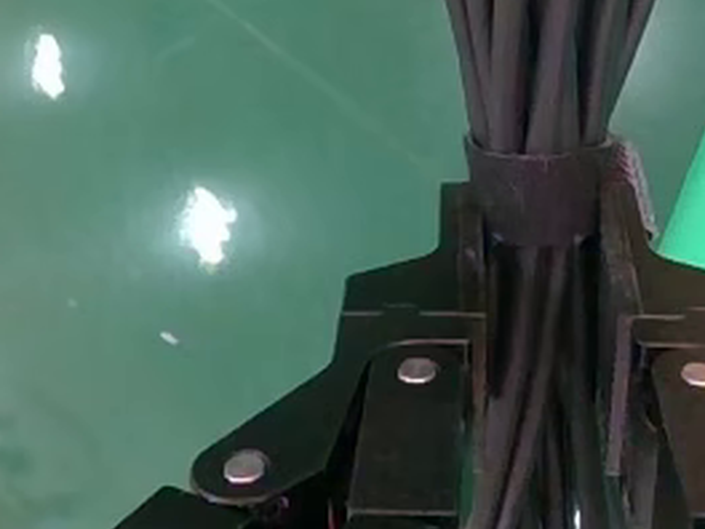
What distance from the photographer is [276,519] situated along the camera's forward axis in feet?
0.355

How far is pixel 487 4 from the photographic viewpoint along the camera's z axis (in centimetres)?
14.5

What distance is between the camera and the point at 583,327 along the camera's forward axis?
15.7 centimetres

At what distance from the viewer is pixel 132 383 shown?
31.58 inches

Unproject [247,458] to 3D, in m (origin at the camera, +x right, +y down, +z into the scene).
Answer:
(-0.010, 0.018, 0.114)

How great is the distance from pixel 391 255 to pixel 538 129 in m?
0.424

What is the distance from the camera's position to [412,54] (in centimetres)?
53.3

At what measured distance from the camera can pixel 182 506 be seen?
106 mm

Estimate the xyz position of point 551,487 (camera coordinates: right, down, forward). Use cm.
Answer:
(2.8, 3.1, 16.4)

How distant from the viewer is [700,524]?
9.7cm

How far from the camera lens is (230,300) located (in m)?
0.688

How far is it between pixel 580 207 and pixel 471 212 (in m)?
0.015

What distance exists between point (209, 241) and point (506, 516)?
54.8 cm

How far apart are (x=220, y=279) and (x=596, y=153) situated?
0.554m

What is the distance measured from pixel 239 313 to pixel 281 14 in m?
0.179

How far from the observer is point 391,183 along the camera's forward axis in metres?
0.561

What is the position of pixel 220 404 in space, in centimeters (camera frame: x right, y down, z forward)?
(-7.7, 8.4, 71.9)
